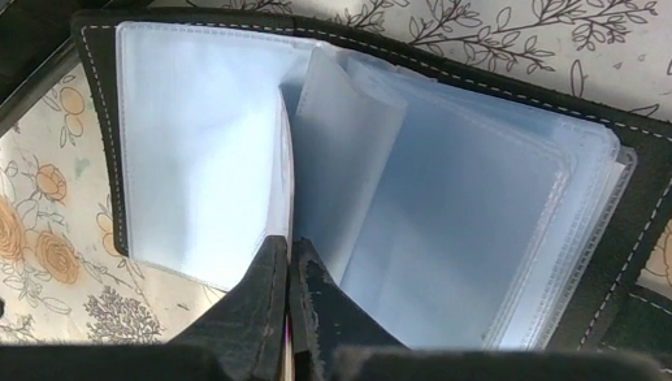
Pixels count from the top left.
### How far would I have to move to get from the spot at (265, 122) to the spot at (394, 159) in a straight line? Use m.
0.037 metres

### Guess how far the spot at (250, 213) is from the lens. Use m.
0.170 metres

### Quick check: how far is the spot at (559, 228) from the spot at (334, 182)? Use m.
0.057 metres

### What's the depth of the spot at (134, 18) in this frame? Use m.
0.149 metres

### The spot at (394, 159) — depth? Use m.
0.150 metres

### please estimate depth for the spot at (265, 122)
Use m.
0.155 metres

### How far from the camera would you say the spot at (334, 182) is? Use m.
0.152 metres

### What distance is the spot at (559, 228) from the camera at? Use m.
0.141 metres

